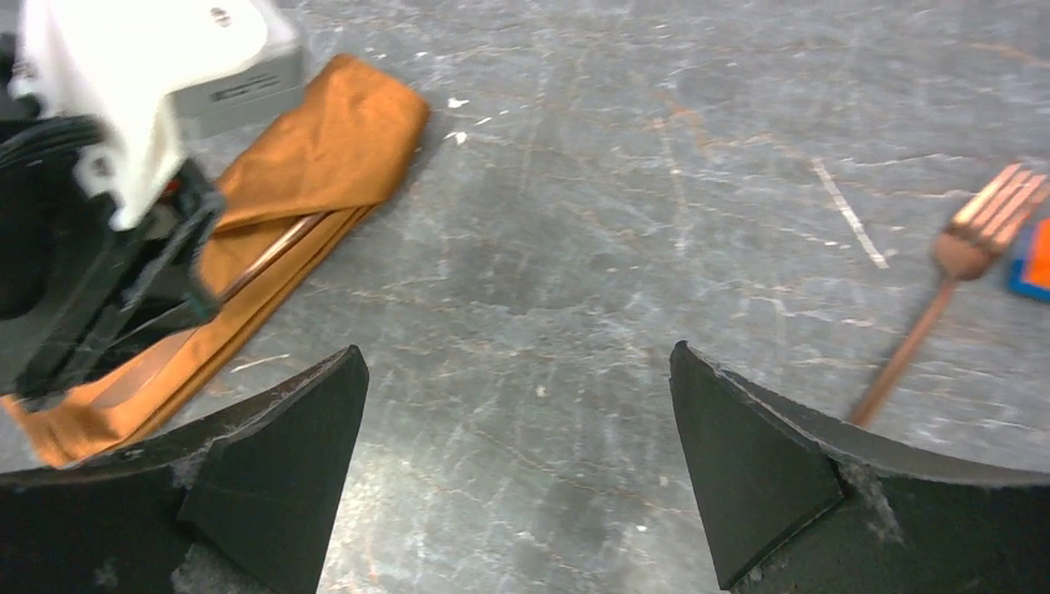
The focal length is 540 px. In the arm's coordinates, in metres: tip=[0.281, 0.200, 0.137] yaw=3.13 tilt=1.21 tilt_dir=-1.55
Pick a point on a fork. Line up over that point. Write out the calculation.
Fork: at (982, 229)
Spot straight below the gripper: (545, 412)
Offset right in the image ≈ 0.224 m
Offset up in the image ≈ 0.087 m
Image right, in the arm's axes = (cos(yaw), sin(yaw)) = (cos(3.13), sin(3.13)) = (-1.000, 0.012)
Image up, in the arm's axes = (-sin(yaw), cos(yaw)) = (-0.012, -1.000)
Move = offset right × image right + offset up × image up = 0.224 × (-1.000, 0.012) + 0.087 × (-0.012, -1.000) = (-0.225, -0.084) m
Target = tip + move = (0.281, 0.200) + (-0.225, -0.084) = (0.056, 0.116) m
Length of the move = √((-0.225)² + (-0.084)²) = 0.240 m
Lined up already (within 0.02 m)? 0.240 ≥ 0.02, so no
